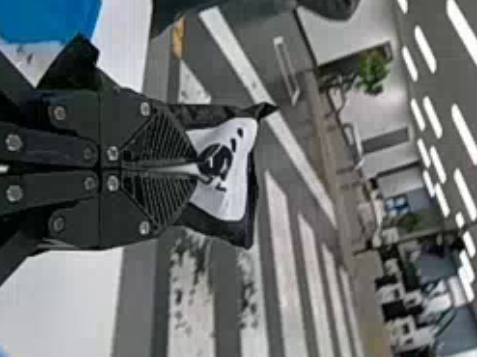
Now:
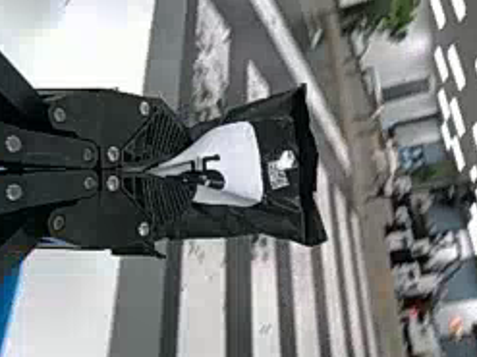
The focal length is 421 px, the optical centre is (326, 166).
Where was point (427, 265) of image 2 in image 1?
[421, 317]
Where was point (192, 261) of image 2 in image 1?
[179, 337]
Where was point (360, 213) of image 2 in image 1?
[349, 267]
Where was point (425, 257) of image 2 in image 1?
[419, 308]
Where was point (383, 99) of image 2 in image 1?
[364, 151]
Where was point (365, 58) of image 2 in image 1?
[344, 113]
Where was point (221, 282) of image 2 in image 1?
out of view
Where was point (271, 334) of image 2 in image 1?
out of view
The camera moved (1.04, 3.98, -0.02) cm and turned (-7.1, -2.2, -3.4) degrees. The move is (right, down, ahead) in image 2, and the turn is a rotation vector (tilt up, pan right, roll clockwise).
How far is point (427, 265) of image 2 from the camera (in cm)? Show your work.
In image 1: (421, 317)
Lens distortion: small
Corrected for the turn = (421, 317) rotated by (7.1, 2.2, 3.4) degrees = (427, 267)
Parallax in y = 267 − 265 = 2 px, too small to triangulate
Depth ≈ 780.5 cm
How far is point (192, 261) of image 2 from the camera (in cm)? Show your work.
In image 1: (179, 337)
Lens distortion: small
Corrected for the turn = (179, 337) rotated by (7.1, 2.2, 3.4) degrees = (194, 269)
Parallax in y = 269 − 261 = 8 px, too small to triangulate
Depth ≈ 195.6 cm
